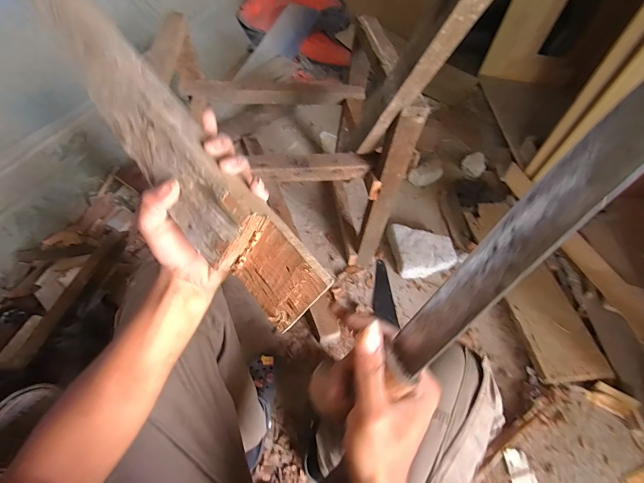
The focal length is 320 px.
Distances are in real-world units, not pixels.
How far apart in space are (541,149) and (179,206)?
142.3 centimetres

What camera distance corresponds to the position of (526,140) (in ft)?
4.638

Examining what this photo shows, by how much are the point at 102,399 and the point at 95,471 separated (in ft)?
0.240

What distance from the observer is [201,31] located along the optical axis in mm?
1629

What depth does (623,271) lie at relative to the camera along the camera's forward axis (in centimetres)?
105.6

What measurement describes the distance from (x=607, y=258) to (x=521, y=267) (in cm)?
127.1

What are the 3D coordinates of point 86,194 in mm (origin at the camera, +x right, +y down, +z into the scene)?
(-790, -158, 1080)

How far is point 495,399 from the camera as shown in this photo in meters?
0.377

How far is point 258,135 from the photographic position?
1.428m

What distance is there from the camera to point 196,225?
261 millimetres

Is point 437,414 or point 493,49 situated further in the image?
point 493,49

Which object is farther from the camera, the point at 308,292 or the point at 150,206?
the point at 150,206

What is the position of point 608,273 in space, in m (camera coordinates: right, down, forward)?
(0.920, 0.104, 1.036)

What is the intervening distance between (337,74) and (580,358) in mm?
1723

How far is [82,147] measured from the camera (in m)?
1.162

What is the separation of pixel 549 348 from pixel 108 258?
1.279 m

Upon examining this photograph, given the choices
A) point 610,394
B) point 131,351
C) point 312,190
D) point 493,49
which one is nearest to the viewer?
point 131,351

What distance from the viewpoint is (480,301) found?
19.3 cm

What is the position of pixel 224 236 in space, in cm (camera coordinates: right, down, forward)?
(-7.5, -0.4, 25.0)

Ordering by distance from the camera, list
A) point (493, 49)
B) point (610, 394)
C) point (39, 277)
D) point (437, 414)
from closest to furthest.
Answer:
point (437, 414) → point (610, 394) → point (39, 277) → point (493, 49)

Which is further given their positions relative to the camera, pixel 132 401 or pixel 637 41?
pixel 637 41

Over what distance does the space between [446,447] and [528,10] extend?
6.940ft

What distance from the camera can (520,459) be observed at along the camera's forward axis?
2.486ft
